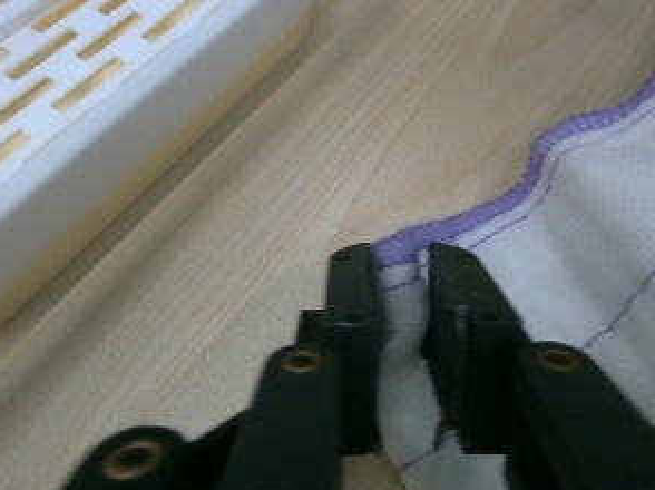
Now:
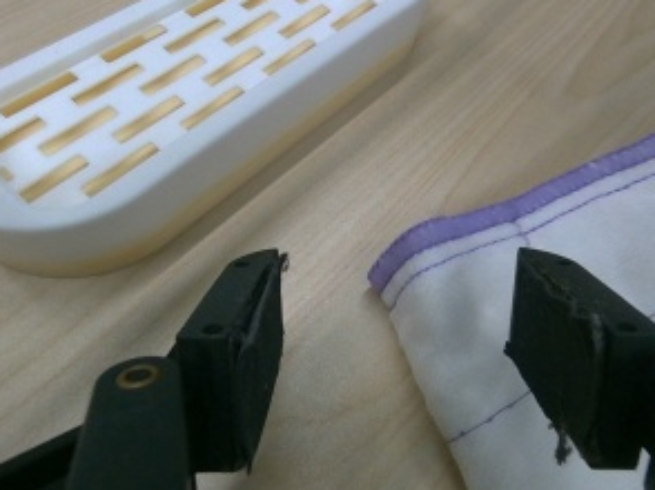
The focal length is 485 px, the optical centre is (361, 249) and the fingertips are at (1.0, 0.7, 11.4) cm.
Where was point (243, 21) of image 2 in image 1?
[101, 28]
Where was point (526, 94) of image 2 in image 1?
[447, 63]
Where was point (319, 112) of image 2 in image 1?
[196, 121]
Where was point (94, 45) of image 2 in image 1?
out of view
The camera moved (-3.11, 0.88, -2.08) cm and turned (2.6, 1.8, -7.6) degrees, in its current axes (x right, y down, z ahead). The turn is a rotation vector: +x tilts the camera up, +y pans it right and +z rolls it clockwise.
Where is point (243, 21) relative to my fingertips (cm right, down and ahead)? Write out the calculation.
Match in image 1: (101, 28)
Lens distortion: small
Corrected for the turn = (101, 28) rotated by (-2.6, -1.8, 7.6) degrees = (117, 18)
Parallax in x = 117 − 243 = -126 px
Pixels from centre = 117 − 361 = -244 px
Depth = (focal length × move right − pixels from centre × move ahead) ÷ parallax = (485 × (-3.11) − (-244) × (-2.08)) ÷ (-126) = (-1508.35 − 507.52) ÷ (-126) = -2015.87 ÷ (-126) = 16.0 cm
Right of the camera = (x − centre x) × depth ÷ focal length = (243 − 361) × 16.0 ÷ 485 = -3.9 cm
Down from the camera = (y − centre y) × depth ÷ focal length = (21 − 249) × 16.0 ÷ 485 = -7.5 cm
From the fingertips = (right, down, depth) − fingertips = (-3.9, -7.5, 16.0) − (1.0, 0.7, 11.4) = (-4.9, -8.2, 4.6) cm
If I closed now, would that point be between the fingertips? no
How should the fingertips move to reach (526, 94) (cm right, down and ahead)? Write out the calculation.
Match in image 1: (447, 63)
Lens distortion: small
Corrected for the turn = (447, 63) rotated by (-2.6, -1.8, 7.6) degrees = (452, 100)
Parallax in x = 452 − 526 = -74 px
Pixels from centre = 452 − 361 = 91 px
Depth = (focal length × move right − pixels from centre × move ahead) ÷ parallax = (485 × (-3.11) − 91 × (-2.08)) ÷ (-74) = (-1508.35 − (-189.28)) ÷ (-74) = -1319.07 ÷ (-74) = 17.8 cm
Right of the camera = (x − centre x) × depth ÷ focal length = (526 − 361) × 17.8 ÷ 485 = 6.1 cm
Down from the camera = (y − centre y) × depth ÷ focal length = (94 − 249) × 17.8 ÷ 485 = -5.7 cm
From the fingertips = (right, down, depth) − fingertips = (6.1, -5.7, 17.8) − (1.0, 0.7, 11.4) = (5.1, -6.4, 6.4) cm
If I closed now, would that point be between the fingertips? no
